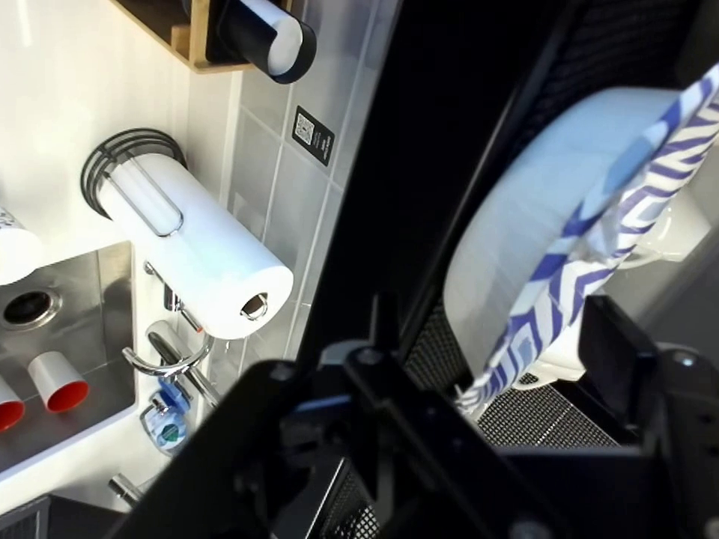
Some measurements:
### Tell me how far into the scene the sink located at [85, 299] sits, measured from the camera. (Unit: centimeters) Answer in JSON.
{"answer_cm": 127.7}

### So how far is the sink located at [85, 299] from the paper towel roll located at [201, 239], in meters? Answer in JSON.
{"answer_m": 0.668}

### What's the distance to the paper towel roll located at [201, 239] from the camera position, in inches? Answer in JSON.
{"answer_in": 29.8}

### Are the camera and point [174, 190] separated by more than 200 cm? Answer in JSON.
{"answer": false}

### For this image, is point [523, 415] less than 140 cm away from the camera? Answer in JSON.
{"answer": true}

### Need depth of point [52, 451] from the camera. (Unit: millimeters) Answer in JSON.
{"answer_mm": 1272}

